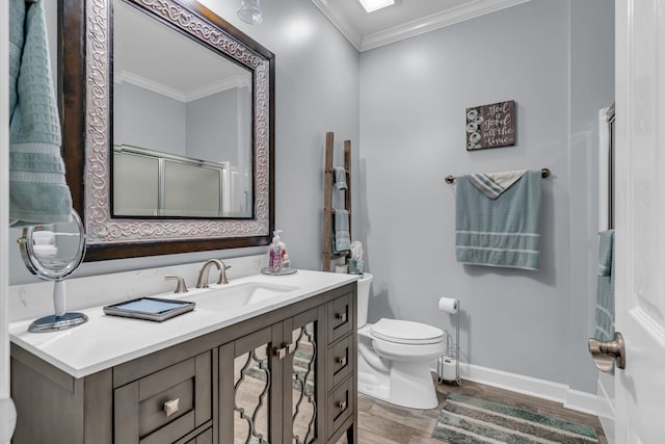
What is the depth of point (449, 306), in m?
2.38
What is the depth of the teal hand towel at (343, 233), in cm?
237.1
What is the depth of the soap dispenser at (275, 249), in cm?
171.3
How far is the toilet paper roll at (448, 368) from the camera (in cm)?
239.6
